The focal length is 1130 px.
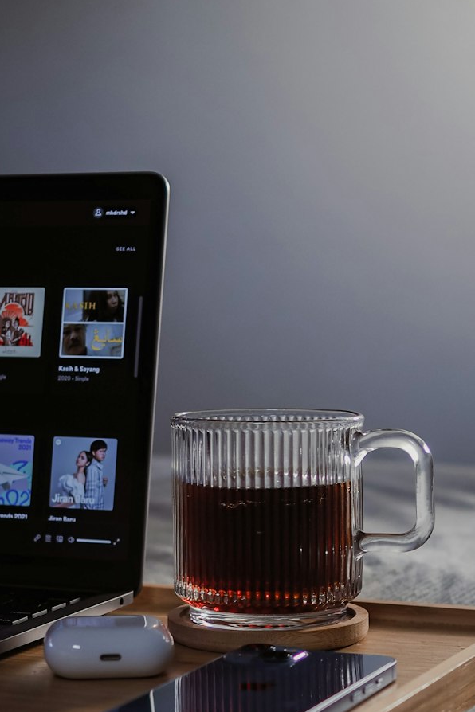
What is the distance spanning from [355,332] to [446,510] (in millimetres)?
992

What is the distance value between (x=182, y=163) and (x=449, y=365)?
2.38 ft

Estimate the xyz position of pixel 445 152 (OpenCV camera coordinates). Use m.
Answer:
(0.43, -0.42, 2.38)

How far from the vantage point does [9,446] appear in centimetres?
83

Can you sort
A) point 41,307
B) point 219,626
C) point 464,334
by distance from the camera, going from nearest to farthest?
1. point 219,626
2. point 41,307
3. point 464,334

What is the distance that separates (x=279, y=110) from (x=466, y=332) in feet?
2.04

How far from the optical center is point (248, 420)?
73 centimetres

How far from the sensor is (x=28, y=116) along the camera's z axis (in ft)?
8.26

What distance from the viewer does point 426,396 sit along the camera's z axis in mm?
2413

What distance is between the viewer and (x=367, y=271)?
2438 mm

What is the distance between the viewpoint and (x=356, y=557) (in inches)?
28.9

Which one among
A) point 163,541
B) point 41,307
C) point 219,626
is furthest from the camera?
point 163,541

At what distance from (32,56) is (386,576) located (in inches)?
71.4

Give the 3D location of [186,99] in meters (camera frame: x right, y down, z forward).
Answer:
(-0.11, -0.56, 2.48)

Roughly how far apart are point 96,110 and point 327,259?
608 mm

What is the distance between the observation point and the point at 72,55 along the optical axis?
8.17 feet

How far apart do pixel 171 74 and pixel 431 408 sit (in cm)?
91

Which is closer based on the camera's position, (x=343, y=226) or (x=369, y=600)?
(x=369, y=600)

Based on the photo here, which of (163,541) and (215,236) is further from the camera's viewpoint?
(215,236)

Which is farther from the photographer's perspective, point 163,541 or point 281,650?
point 163,541

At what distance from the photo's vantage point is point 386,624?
2.63 feet

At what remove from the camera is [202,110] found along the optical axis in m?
2.47

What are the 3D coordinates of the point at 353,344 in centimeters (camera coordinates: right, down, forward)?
(25, -2, 245)
